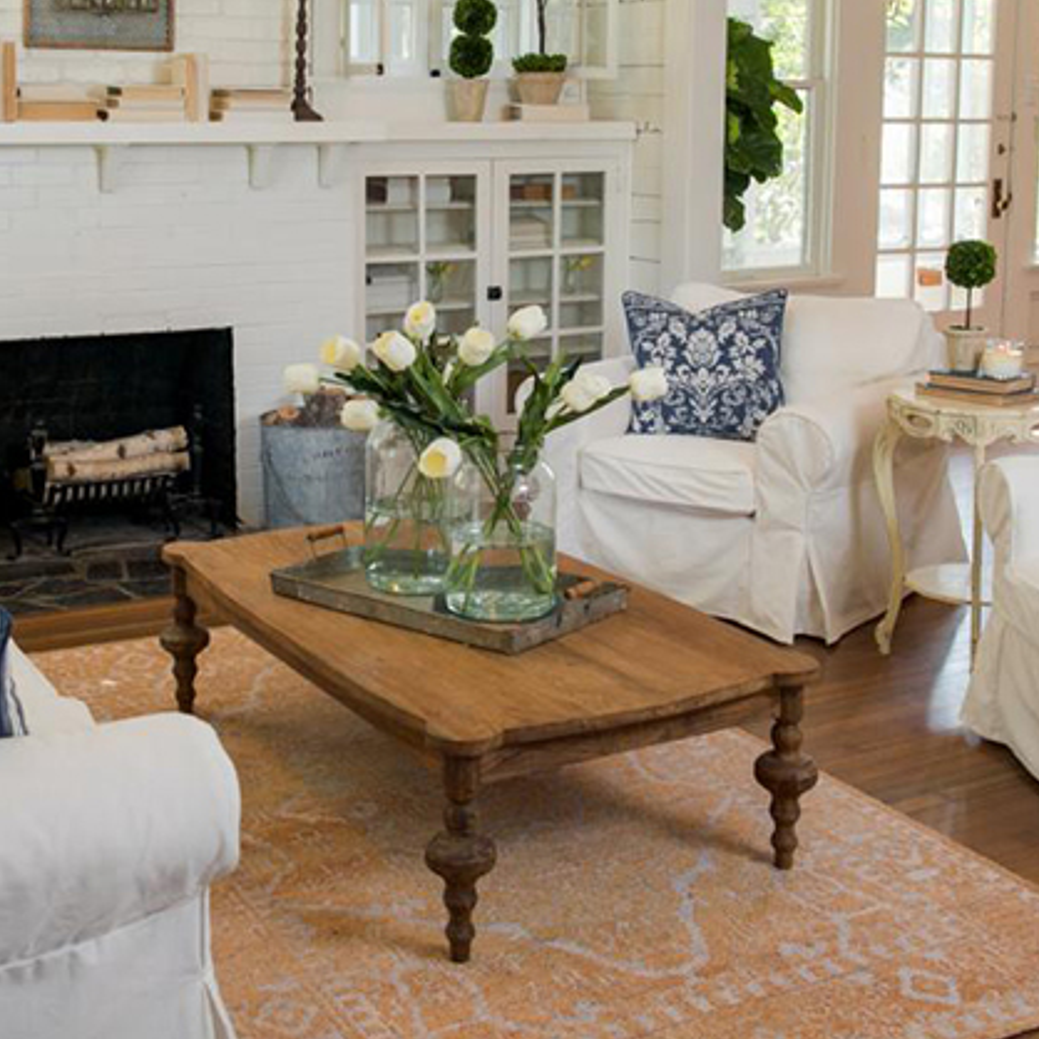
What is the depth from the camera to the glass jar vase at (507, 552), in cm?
316.2
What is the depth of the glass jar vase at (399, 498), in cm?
330.5
